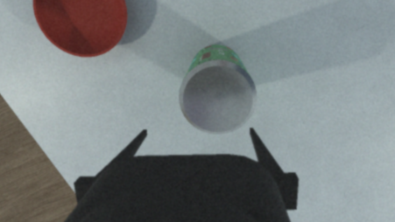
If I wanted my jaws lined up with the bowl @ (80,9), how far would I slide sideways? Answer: left by 0.149 metres
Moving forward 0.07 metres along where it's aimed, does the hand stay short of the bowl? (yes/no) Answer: yes
